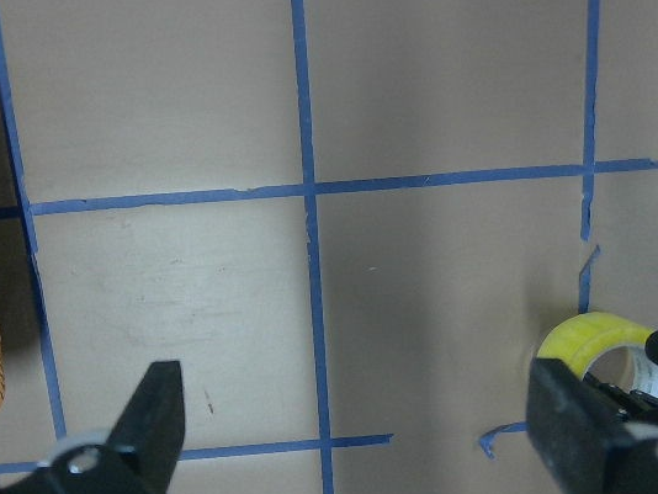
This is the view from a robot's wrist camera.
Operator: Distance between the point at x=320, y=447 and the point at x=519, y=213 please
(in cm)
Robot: 27.8 centimeters.
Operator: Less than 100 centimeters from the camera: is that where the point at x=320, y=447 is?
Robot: Yes.
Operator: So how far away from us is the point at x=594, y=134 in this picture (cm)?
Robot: 49.1 centimeters.
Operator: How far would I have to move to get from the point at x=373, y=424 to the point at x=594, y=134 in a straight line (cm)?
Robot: 32.0 centimeters.
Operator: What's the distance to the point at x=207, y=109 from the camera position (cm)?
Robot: 46.6 centimeters.
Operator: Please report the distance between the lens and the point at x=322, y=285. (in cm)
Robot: 50.4 centimeters.
